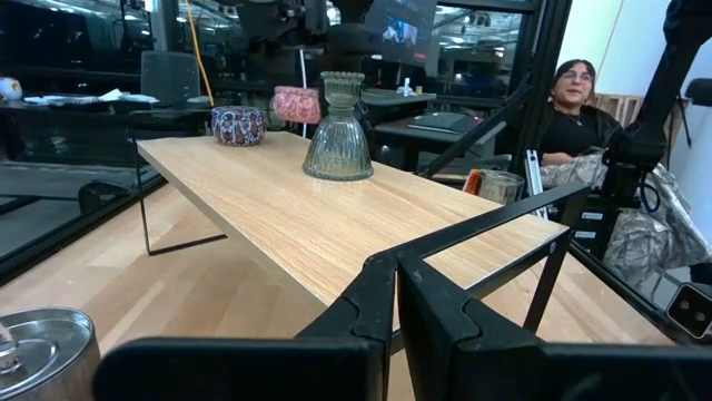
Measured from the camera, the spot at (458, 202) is 291 millimetres away.
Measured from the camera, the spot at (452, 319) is 65 millimetres away.
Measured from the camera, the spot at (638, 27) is 3249 millimetres away.
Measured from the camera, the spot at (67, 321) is 213 millimetres away.
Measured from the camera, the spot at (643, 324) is 398 millimetres away.
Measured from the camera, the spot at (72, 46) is 3177 millimetres away.
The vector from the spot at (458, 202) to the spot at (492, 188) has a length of 321 millimetres.
